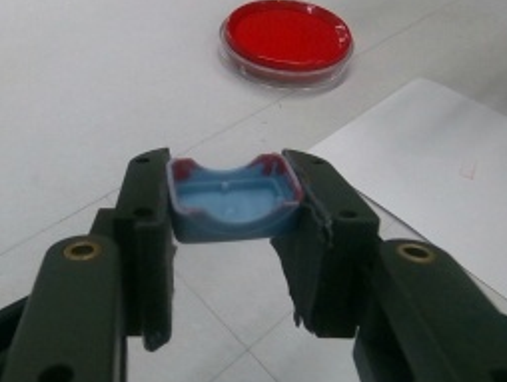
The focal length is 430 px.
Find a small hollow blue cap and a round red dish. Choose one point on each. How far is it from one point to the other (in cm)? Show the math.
Small hollow blue cap: at (226, 193), depth ≈ 8.0 cm
Round red dish: at (286, 37), depth ≈ 25.8 cm
Gap in the image plane ≈ 11.8 cm
Depth gap = 25.8 − 8.0 = 17.8 cm
Distance = √(gap in the image plane² + depth gap²) = √(11.8² + 17.8²) = 21.4 cm
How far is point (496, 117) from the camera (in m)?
0.237
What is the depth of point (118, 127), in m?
0.224
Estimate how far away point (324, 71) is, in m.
0.241
